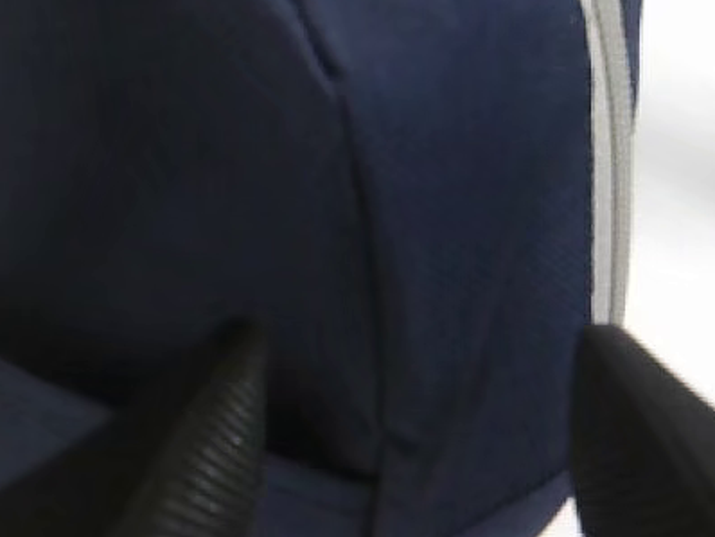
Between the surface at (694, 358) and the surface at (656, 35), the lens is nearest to the surface at (694, 358).
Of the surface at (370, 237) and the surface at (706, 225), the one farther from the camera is the surface at (706, 225).
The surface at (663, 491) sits 88 millimeters from the camera.
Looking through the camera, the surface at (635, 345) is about 112 millimeters away.
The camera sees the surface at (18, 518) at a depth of 73 millimeters.
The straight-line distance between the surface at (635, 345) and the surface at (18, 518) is 73 millimeters.
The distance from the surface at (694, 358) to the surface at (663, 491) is 300 millimeters.
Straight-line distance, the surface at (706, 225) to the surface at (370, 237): 347 millimeters.
